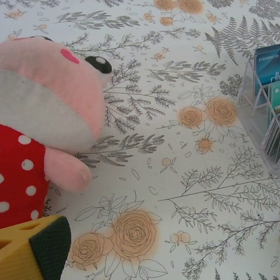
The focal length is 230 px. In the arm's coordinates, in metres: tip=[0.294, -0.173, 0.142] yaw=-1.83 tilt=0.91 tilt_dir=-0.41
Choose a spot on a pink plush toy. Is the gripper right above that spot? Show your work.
Pink plush toy: pixel (43, 99)
Going straight down, the gripper lands at: (153, 241)
Error right in the picture ~ -0.091 m
Error up in the picture ~ 0.094 m
Picture right, in the arm's axes = (cos(yaw), sin(yaw)) = (cos(-1.83), sin(-1.83)) = (-0.256, -0.967)
Picture up, in the arm's axes = (-sin(yaw), cos(yaw)) = (0.967, -0.256)
Move = error right * picture right + error up * picture up = -0.091 * (-0.256, -0.967) + 0.094 * (0.967, -0.256) = (0.114, 0.064) m
Goal = tip + move = (0.294, -0.173) + (0.114, 0.064) = (0.408, -0.109) m
Distance to move = sqrt(0.114**2 + 0.064**2) = 0.131 m
Lined up (within 0.02 m)? 0.131 >= 0.02, so no
